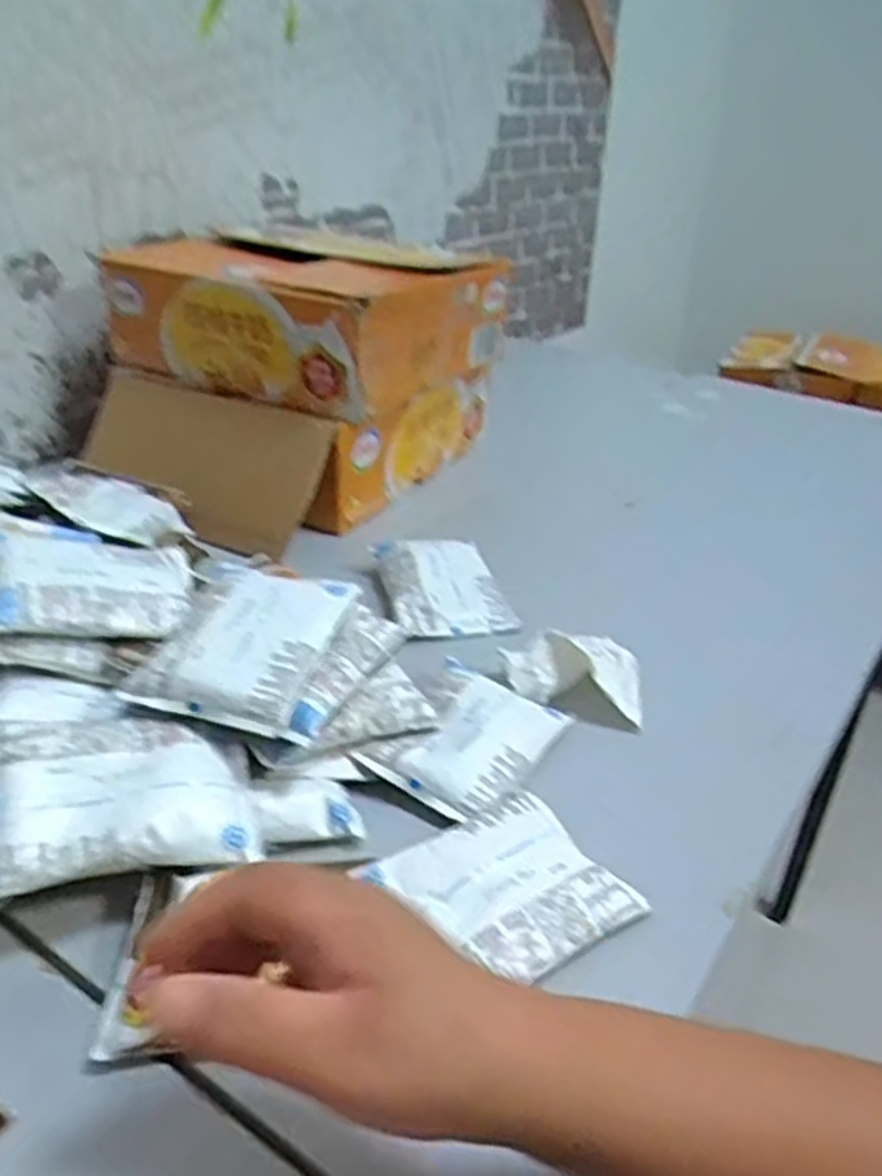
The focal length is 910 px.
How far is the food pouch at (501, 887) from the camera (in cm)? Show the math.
Endpoints: (354, 874), (648, 914)
Real size ≈ 15.4 cm
Size in the image = √((648 - 354)² + (914 - 874)²) = 297 px
Depth = focal length × real size / size in the image = 910 × 15.4 / 297 = 47.2 cm
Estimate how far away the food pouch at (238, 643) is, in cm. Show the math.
Endpoints: (120, 695), (358, 589)
Real size ≈ 15.3 cm
Size in the image = √((358 - 120)² + (695 - 589)²) = 261 px
Depth = focal length × real size / size in the image = 910 × 15.3 / 261 = 53.3 cm
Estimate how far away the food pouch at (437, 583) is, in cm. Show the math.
Endpoints: (373, 552), (518, 628)
Real size ≈ 13.4 cm
Size in the image = √((518 - 373)² + (628 - 552)²) = 164 px
Depth = focal length × real size / size in the image = 910 × 13.4 / 164 = 74.4 cm
